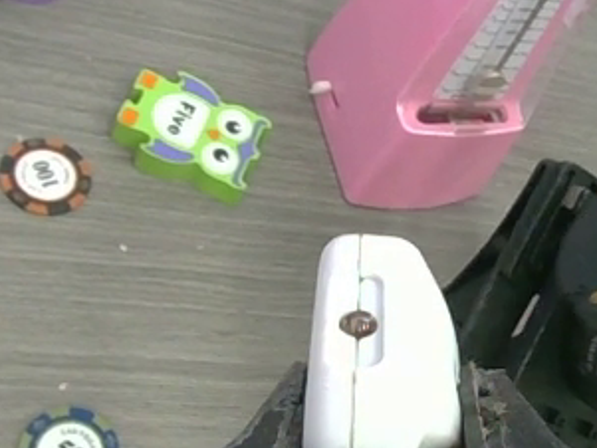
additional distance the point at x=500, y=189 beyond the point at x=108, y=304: 116 mm
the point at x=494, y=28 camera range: 396 mm
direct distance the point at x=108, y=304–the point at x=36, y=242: 42 mm
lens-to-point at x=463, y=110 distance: 440 mm
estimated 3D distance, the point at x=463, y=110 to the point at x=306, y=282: 120 mm
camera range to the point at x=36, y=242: 408 mm
